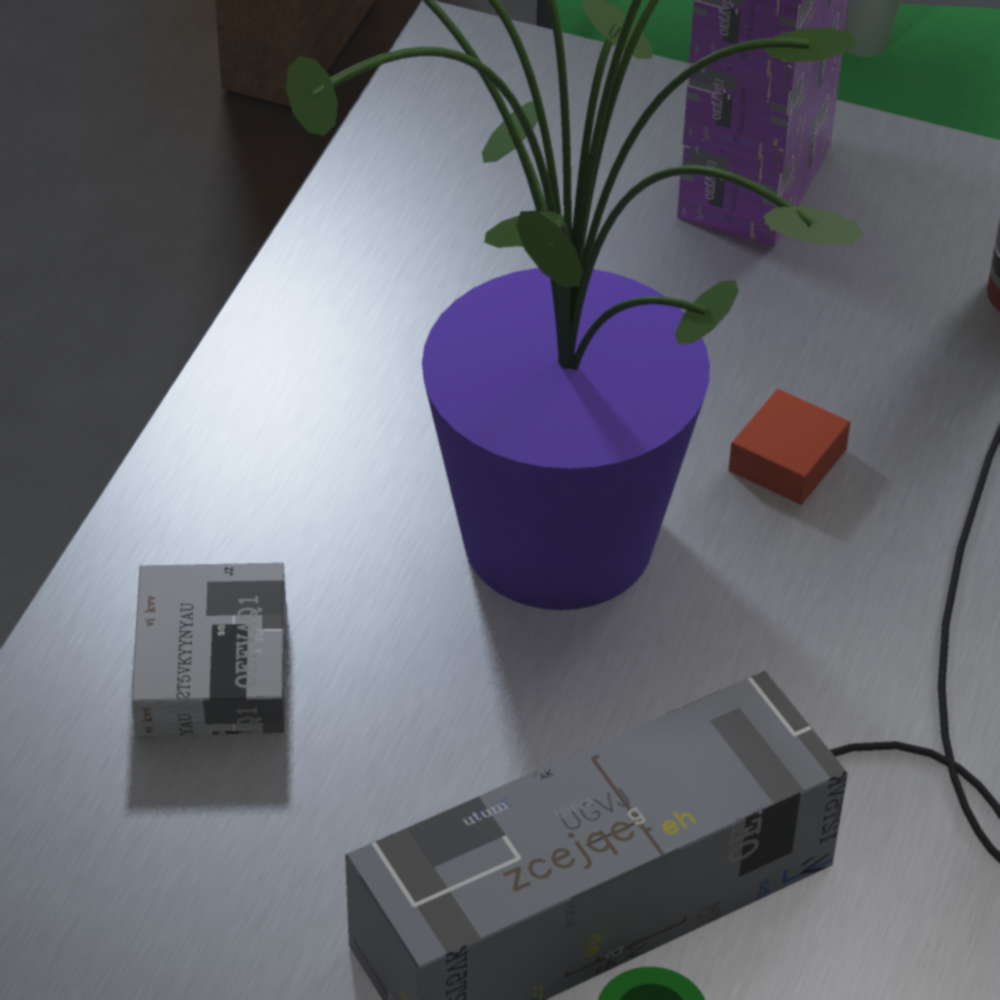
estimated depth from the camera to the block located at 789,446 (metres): 1.5
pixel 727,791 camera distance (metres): 1.3
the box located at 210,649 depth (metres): 1.4
